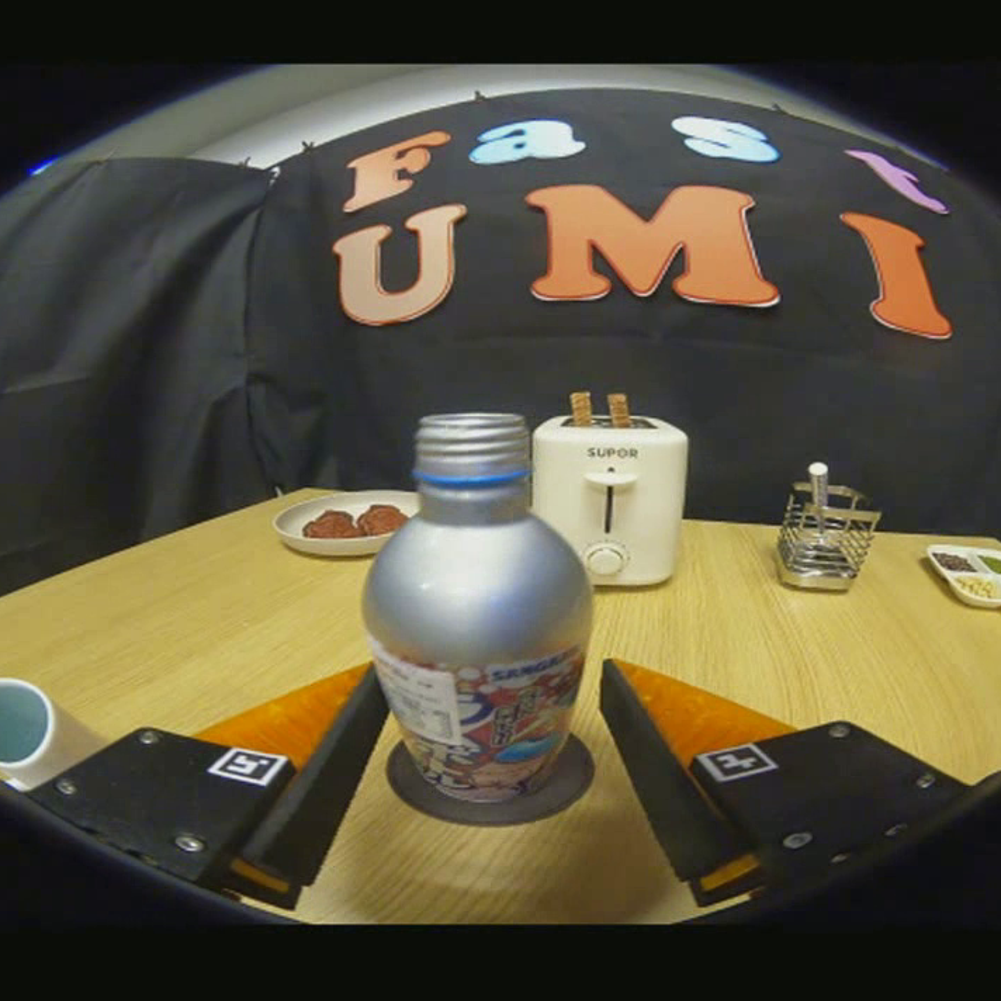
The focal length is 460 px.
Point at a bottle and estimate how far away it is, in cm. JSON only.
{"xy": [477, 595], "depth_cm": 10.8}
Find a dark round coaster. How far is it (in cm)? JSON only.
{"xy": [571, 778], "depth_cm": 17.5}
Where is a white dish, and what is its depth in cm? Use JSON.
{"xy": [339, 546], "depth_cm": 48.2}
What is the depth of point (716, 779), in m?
0.07
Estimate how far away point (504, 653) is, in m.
0.11
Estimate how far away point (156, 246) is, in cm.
59.6
